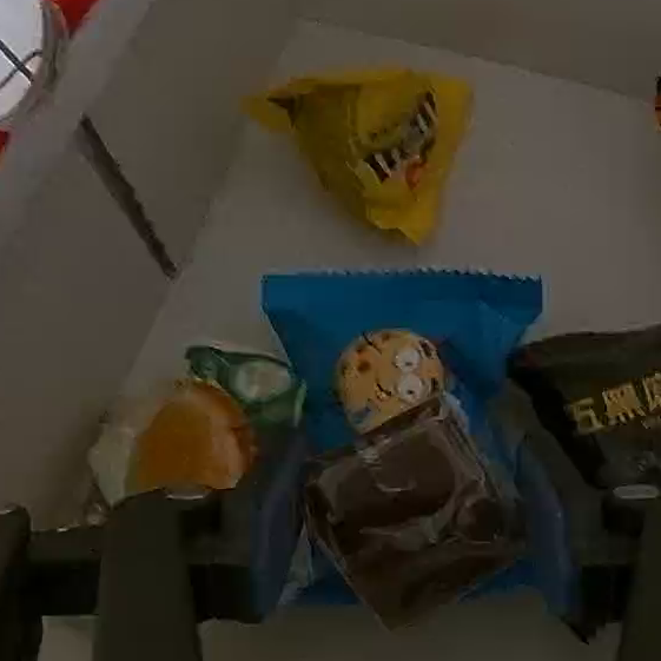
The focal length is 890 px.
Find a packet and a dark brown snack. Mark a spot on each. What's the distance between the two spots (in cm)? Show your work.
Packet: at (376, 138), depth ≈ 22.8 cm
Dark brown snack: at (409, 510), depth ≈ 13.5 cm
Gap across the image ≈ 7.0 cm
Depth gap = 22.8 - 13.5 = 9.3 cm
Distance = sqrt(gap across the image^2 + depth gap^2) = sqrt(7.0^2 + 9.3^2) = 11.6 cm
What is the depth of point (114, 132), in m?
0.191
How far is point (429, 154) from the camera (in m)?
0.249
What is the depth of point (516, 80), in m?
0.269
